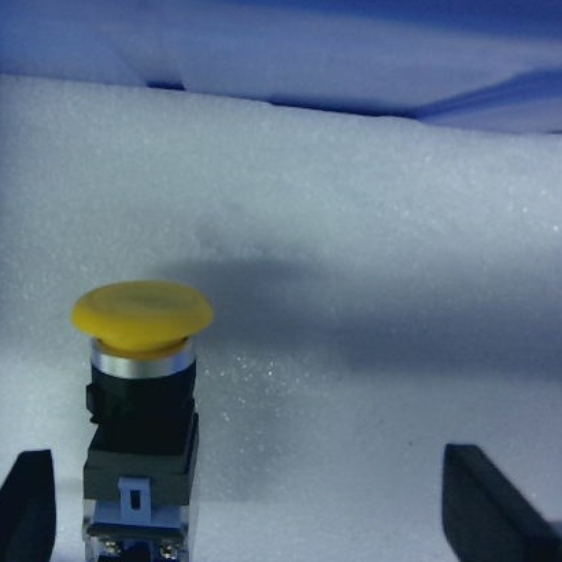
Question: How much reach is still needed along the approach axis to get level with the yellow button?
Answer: 1.2 cm.

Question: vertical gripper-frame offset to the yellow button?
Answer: 3.4 cm up.

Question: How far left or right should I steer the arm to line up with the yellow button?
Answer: 2.7 cm left.

